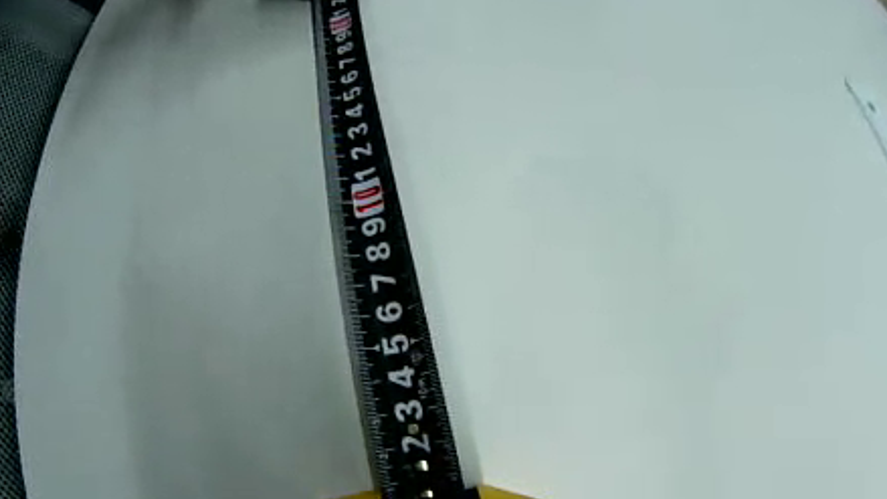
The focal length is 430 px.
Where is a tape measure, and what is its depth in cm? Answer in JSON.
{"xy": [390, 348], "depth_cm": 12.2}
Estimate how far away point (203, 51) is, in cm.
18.2
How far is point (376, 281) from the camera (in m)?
0.128
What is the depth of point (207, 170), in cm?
16.0
